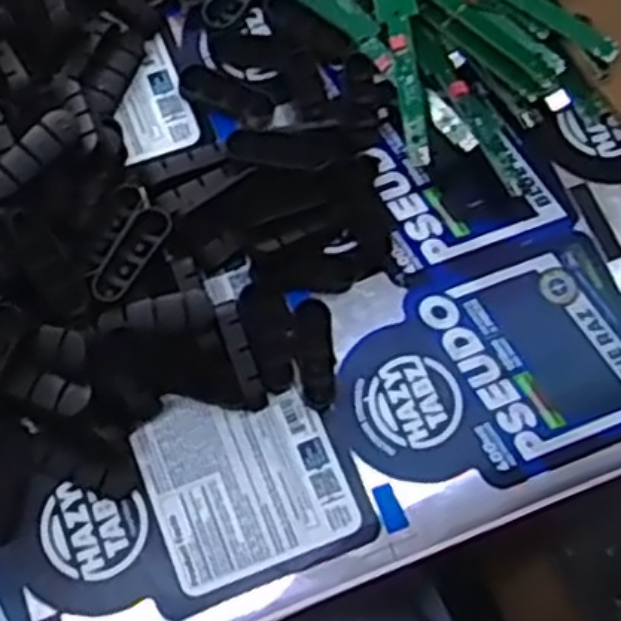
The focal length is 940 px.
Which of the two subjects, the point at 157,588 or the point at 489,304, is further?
the point at 489,304

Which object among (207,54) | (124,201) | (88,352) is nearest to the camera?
(88,352)

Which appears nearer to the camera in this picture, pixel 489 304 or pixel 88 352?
pixel 88 352

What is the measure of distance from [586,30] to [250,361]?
0.22 metres

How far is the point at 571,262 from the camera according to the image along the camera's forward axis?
1.457ft

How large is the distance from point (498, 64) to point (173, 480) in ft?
0.81

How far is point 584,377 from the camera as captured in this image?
430mm

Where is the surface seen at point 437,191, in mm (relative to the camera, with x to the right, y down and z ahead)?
(59, -56, 445)

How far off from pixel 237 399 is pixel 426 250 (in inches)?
4.53

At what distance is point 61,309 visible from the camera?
380mm

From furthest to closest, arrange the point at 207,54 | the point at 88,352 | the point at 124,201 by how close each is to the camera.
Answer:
the point at 207,54, the point at 124,201, the point at 88,352

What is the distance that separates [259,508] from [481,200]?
7.27 inches

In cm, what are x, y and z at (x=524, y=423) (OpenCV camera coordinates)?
(9.3, 4.9, 41.8)

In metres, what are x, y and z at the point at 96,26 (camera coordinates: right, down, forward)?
(-0.101, -0.133, 0.435)

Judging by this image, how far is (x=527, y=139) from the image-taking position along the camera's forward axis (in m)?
0.46

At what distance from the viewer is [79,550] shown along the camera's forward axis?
0.38 m

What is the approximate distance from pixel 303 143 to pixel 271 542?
0.17 metres

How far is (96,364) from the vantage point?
1.225 ft

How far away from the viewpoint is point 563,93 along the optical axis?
45.7cm

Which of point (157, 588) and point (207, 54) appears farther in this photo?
point (207, 54)

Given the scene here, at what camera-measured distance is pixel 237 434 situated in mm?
404

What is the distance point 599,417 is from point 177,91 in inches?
9.56

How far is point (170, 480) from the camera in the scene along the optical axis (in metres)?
0.40
